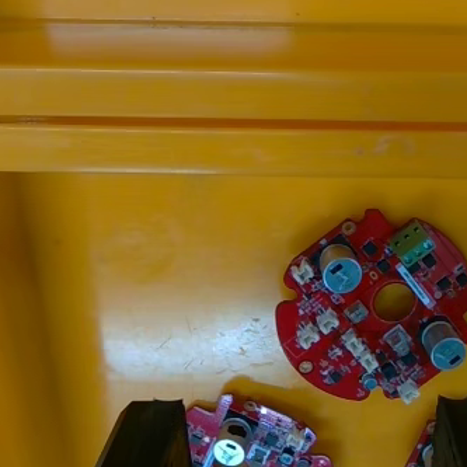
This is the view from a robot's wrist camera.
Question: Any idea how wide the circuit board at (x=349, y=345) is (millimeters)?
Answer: around 90 mm

